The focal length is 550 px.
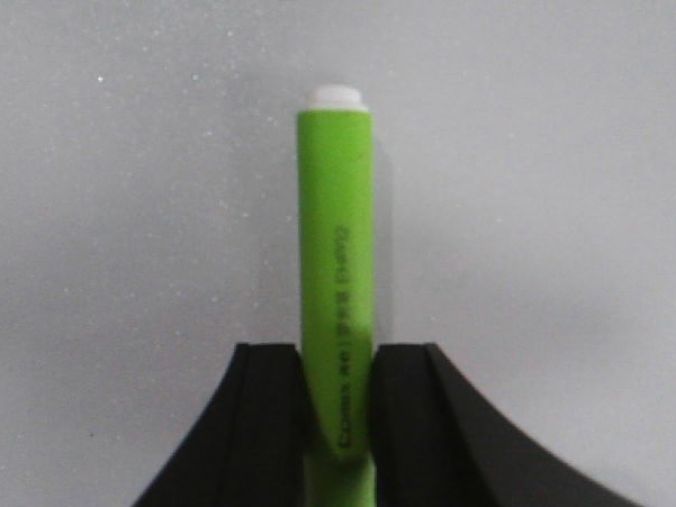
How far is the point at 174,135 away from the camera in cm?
12.1

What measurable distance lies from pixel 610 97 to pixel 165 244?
10.2 cm

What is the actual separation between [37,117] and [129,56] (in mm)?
24

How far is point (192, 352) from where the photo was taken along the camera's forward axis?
12.5 centimetres

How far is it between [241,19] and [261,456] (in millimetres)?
89

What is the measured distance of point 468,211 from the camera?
0.122 metres

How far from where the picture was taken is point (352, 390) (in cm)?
10.5

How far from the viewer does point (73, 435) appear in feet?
0.414

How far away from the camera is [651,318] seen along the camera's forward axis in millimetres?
124

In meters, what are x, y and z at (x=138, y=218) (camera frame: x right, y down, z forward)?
(-0.044, -0.008, 0.122)

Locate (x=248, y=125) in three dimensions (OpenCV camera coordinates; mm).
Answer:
(-20, -28, 121)

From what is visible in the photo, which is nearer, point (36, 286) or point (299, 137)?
point (299, 137)

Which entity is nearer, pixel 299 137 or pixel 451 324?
pixel 299 137

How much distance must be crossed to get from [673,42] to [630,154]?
2.5 cm

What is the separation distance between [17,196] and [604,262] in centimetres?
13.0

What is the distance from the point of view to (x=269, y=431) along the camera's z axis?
86 millimetres

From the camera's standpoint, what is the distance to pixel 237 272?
0.123 m

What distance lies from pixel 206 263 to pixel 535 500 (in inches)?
3.18

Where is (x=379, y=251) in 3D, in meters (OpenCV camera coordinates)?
(0.009, -0.001, 0.123)

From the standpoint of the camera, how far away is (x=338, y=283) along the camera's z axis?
0.102 m

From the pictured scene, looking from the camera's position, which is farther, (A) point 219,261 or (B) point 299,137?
(A) point 219,261
